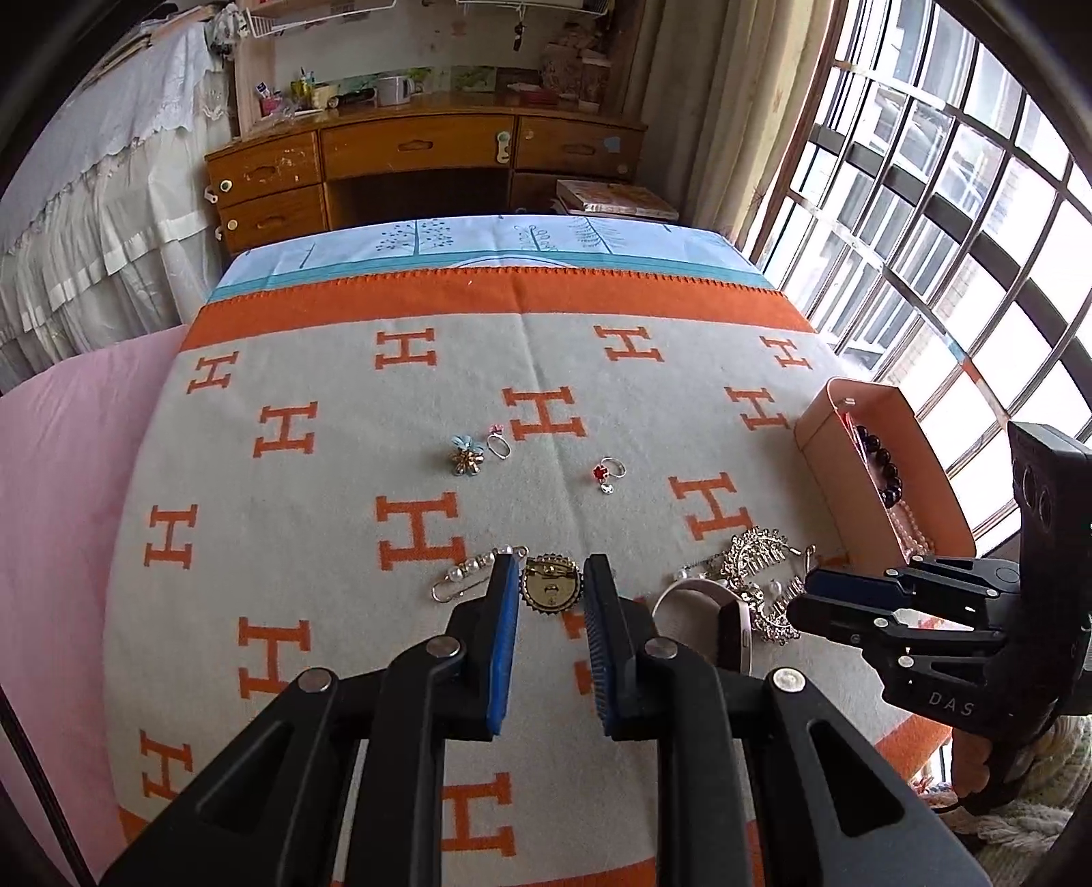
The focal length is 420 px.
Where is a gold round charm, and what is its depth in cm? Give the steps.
Location: (551, 577)
Edge pixels: (550, 554), (550, 613)
Apparent size = 613 - 554 = 59 px
Actual size ≈ 1.9 cm
Distance from the camera = focal length * actual size / apparent size = 420 * 1.9 / 59 = 13.5 cm
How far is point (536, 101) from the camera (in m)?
0.843
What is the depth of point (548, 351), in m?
0.307
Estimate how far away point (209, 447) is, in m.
0.225
